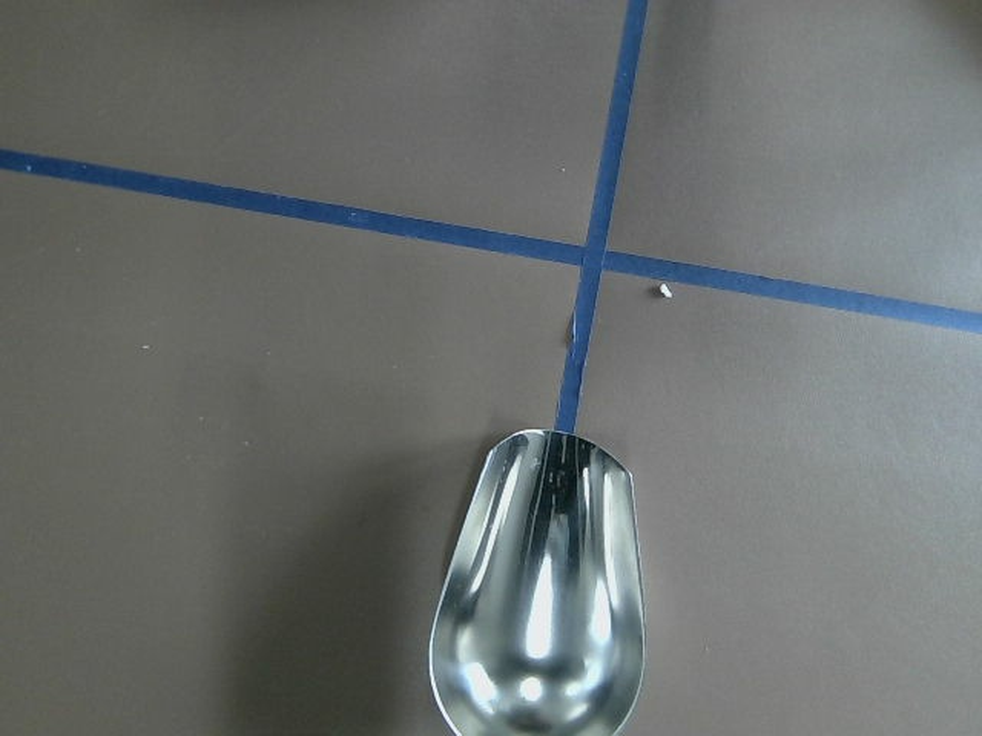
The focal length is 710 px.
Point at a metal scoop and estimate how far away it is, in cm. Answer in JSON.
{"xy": [537, 640], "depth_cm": 33.3}
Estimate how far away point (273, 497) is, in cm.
35.7
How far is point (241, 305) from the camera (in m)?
0.36
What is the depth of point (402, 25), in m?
0.36
